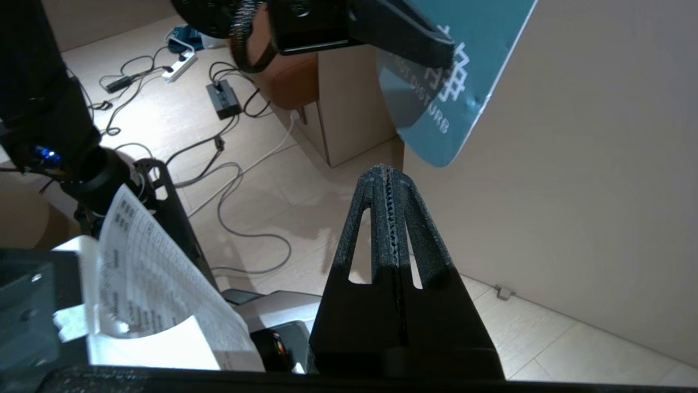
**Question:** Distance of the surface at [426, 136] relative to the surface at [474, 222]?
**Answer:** The real-world distance between the surface at [474, 222] and the surface at [426, 136] is approximately 67.7 cm.

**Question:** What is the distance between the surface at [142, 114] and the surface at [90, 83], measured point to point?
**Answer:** Measured in 3D, the distance from the surface at [142, 114] to the surface at [90, 83] is 46.2 cm.

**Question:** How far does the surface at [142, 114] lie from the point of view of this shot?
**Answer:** The photo places the surface at [142, 114] at a depth of 158.8 cm.

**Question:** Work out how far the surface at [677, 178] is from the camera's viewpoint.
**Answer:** The surface at [677, 178] is at a depth of 49.1 cm.

